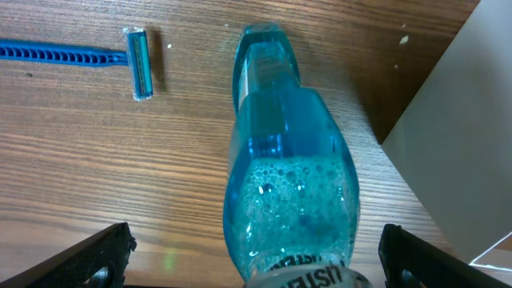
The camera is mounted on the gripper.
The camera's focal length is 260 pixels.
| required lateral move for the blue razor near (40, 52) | Left |
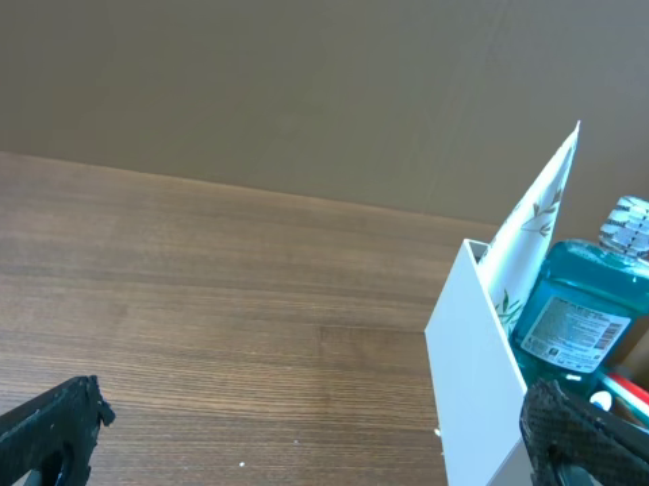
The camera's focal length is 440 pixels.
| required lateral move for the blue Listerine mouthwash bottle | Right |
